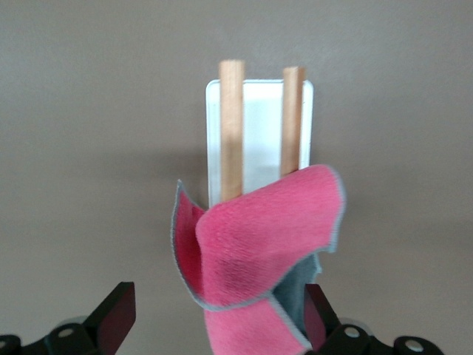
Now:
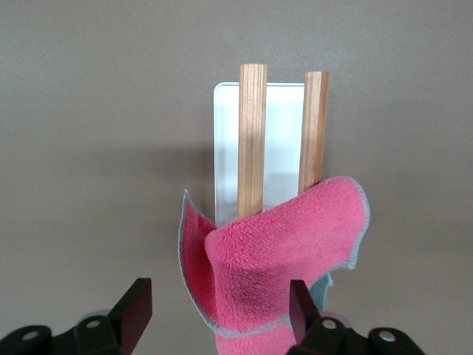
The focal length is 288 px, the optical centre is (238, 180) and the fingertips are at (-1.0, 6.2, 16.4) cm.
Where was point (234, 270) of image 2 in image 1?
[217, 248]
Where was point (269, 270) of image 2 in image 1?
[249, 248]
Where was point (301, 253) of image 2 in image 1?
[281, 234]
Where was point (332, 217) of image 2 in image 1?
[308, 200]
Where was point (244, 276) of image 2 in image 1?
[225, 254]
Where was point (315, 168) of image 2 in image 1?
[293, 157]
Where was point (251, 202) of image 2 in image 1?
[232, 186]
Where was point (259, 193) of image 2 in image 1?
[239, 178]
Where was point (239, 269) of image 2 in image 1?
[221, 247]
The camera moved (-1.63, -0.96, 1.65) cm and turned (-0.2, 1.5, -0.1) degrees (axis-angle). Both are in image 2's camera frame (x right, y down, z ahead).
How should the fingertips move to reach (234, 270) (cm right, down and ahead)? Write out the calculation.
Same point in image 1: (217, 248)
Lens distortion: small
Corrected for the turn = (217, 248) rotated by (0.2, -1.5, 0.1) degrees = (209, 247)
Shift in x = 209 − 234 = -25 px
Pixels from centre = 209 − 238 = -29 px
Depth = (focal length × move right − pixels from centre × move ahead) ÷ shift = (288 × (-1.63) − (-29) × 1.65) ÷ (-25) = (-469.44 − (-47.85)) ÷ (-25) = -421.59 ÷ (-25) = 16.9 cm
Right of the camera = (x − centre x) × depth ÷ focal length = (234 − 238) × 16.9 ÷ 288 = -0.2 cm
Down from the camera = (y − centre y) × depth ÷ focal length = (270 − 180) × 16.9 ÷ 288 = 5.3 cm
From the fingertips = (right, down, depth) − fingertips = (-0.2, 5.3, 16.9) − (-1.0, 6.2, 16.4) = (0.8, -0.9, 0.5) cm
Would closing now pinch that exact spot? yes
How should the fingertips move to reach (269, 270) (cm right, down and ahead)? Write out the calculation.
Same point in image 1: (249, 248)
Lens distortion: small
Corrected for the turn = (249, 248) rotated by (0.2, -1.5, 0.1) degrees = (241, 247)
Shift in x = 241 − 269 = -28 px
Pixels from centre = 241 − 238 = 3 px
Depth = (focal length × move right − pixels from centre × move ahead) ÷ shift = (288 × (-1.63) − 3 × 1.65) ÷ (-28) = (-469.44 − 4.95) ÷ (-28) = -474.39 ÷ (-28) = 16.9 cm
Right of the camera = (x − centre x) × depth ÷ focal length = (269 − 238) × 16.9 ÷ 288 = 1.8 cm
Down from the camera = (y − centre y) × depth ÷ focal length = (270 − 180) × 16.9 ÷ 288 = 5.3 cm
From the fingertips = (right, down, depth) − fingertips = (1.8, 5.3, 16.9) − (-1.0, 6.2, 16.4) = (2.8, -0.9, 0.5) cm
Would closing now pinch that exact spot? maybe
